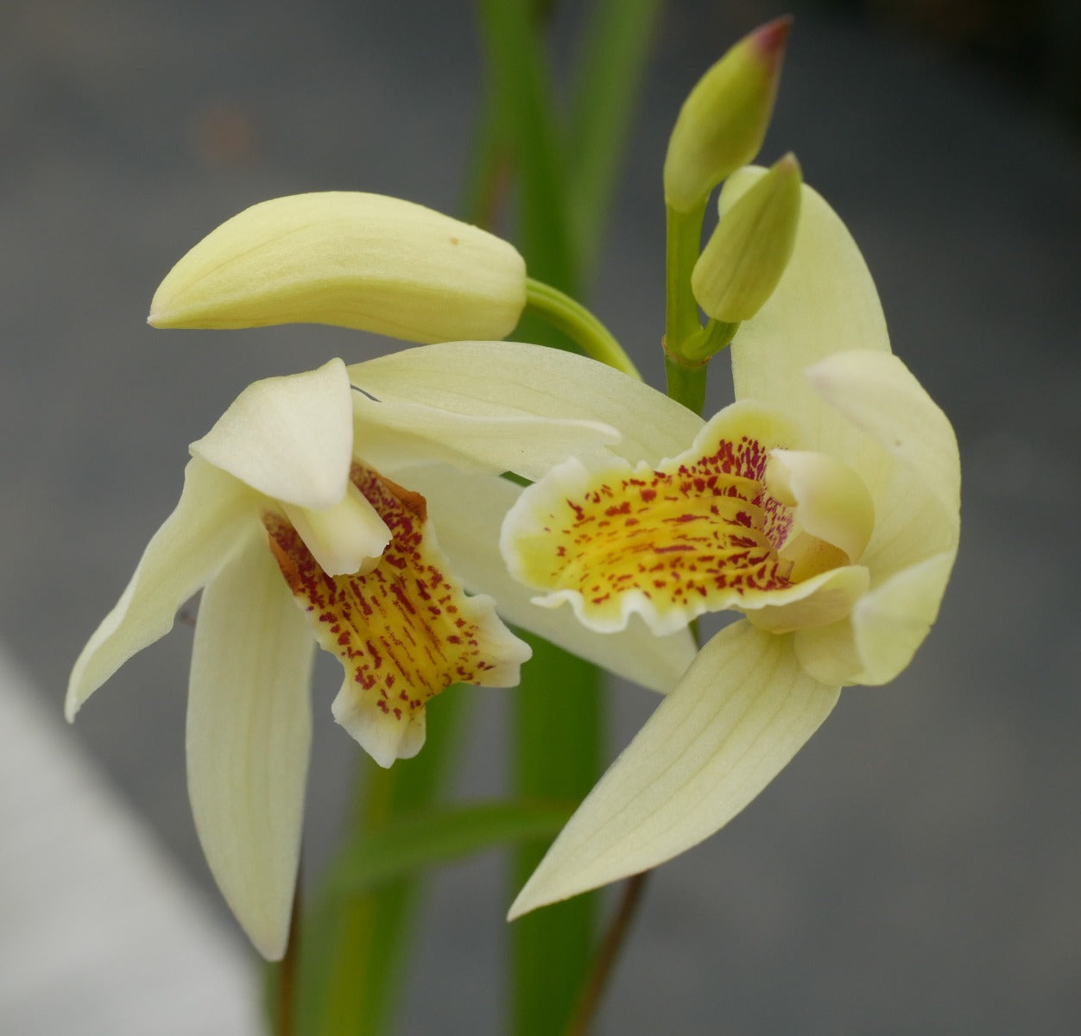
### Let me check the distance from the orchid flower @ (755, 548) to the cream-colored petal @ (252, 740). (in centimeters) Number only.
4.0

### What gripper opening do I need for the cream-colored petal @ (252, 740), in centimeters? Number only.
0.9

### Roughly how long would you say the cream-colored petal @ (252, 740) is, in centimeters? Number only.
3.1

